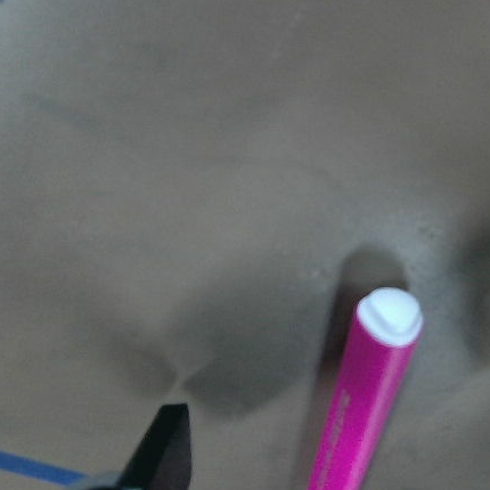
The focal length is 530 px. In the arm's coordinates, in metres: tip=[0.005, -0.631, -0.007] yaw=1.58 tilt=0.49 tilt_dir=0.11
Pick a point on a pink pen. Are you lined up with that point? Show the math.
Pink pen: pixel (389, 319)
Where the gripper would land: (348, 418)
Offset right in the picture ≈ 0.006 m
Offset up in the picture ≈ 0.054 m
Picture right, in the arm's axes = (cos(yaw), sin(yaw)) = (cos(1.58), sin(1.58)) = (-0.009, 1.000)
Picture up, in the arm's axes = (-sin(yaw), cos(yaw)) = (-1.000, -0.009)
Move = offset right × picture right + offset up × picture up = 0.006 × (-0.009, 1.000) + 0.054 × (-1.000, -0.009) = (-0.054, 0.006) m
Target = tip + move = (0.005, -0.631) + (-0.054, 0.006) = (-0.049, -0.625) m
Distance to move = √((-0.054)² + 0.006²) = 0.054 m
Lined up (within 0.02 m)? 0.054 ≥ 0.02, so no
